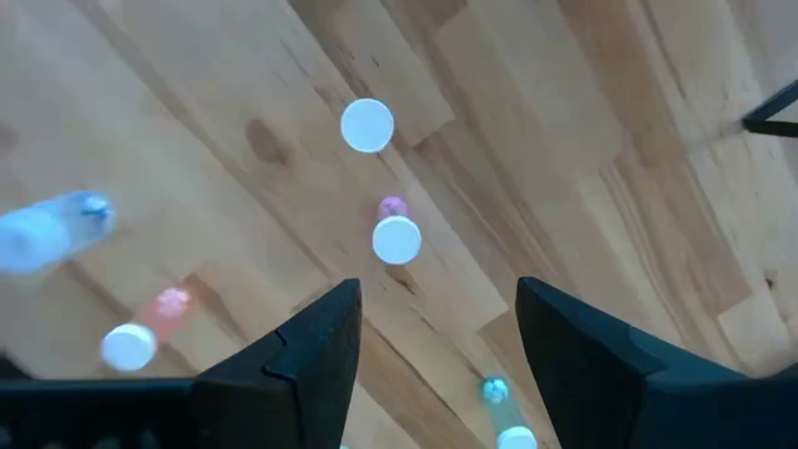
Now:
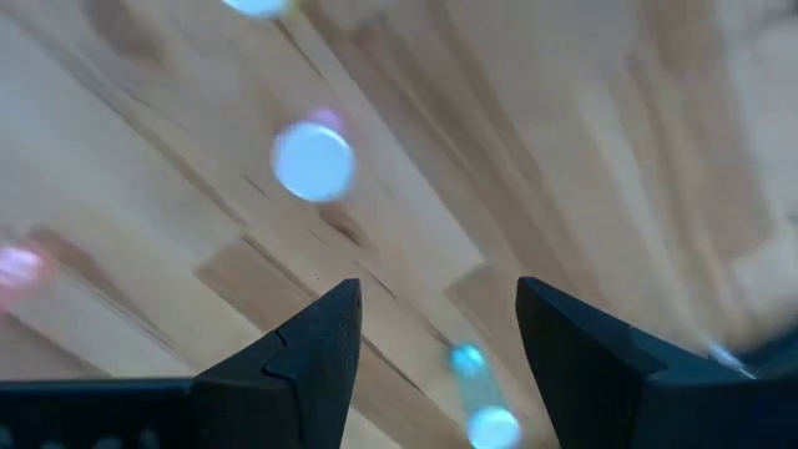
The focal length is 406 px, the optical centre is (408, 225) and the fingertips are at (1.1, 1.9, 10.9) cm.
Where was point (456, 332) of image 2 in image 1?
[487, 366]
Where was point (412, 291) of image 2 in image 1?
[452, 331]
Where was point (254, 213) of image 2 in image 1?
[339, 269]
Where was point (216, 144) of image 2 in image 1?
[318, 220]
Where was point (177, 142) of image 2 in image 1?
[292, 218]
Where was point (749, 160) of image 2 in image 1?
[720, 235]
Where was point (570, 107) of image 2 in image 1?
[572, 193]
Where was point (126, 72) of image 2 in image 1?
[265, 172]
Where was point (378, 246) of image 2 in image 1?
[428, 295]
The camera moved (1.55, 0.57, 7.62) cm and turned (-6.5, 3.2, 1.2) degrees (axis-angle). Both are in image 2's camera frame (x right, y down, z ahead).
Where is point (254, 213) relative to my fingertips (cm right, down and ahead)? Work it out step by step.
Match in image 1: (339, 269)
Lens distortion: small
Corrected for the turn = (339, 269) rotated by (6.5, -3.2, -1.2) degrees = (316, 225)
Shift in x = 316 − 254 = 62 px
Pixels from centre = 316 − 408 = -92 px
Depth = (focal length × move right − pixels from centre × move ahead) / shift = (406 × 1.55 − (-92) × 7.62) / 62 = (629.3 − (-701.04)) / 62 = 1330.34 / 62 = 21.5 cm
Right of the camera = (x − centre x) × depth / focal length = (254 − 408) × 21.5 / 406 = -8.2 cm
Down from the camera = (y − centre y) × depth / focal length = (213 − 225) × 21.5 / 406 = -0.6 cm
Offset = (right, down, depth) − fingertips = (-8.2, -0.6, 21.5) − (1.1, 1.9, 10.9) = (-9.3, -2.5, 10.6) cm
Between the fingers? no
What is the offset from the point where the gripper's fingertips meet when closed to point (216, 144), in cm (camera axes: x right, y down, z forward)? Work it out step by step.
Match in image 1: (318, 220)
Lens distortion: small
Corrected for the turn = (318, 220) rotated by (6.5, -3.2, -1.2) degrees = (292, 175)
Shift in x = 292 − 216 = 76 px
Pixels from centre = 292 − 408 = -116 px
Depth = (focal length × move right − pixels from centre × move ahead) / shift = (406 × 1.55 − (-116) × 7.62) / 76 = (629.3 − (-883.92)) / 76 = 1513.22 / 76 = 19.9 cm
Right of the camera = (x − centre x) × depth / focal length = (216 − 408) × 19.9 / 406 = -9.4 cm
Down from the camera = (y − centre y) × depth / focal length = (144 − 225) × 19.9 / 406 = -4.0 cm
Offset = (right, down, depth) − fingertips = (-9.4, -4.0, 19.9) − (1.1, 1.9, 10.9) = (-10.5, -5.9, 9.0) cm
Between the fingers? no
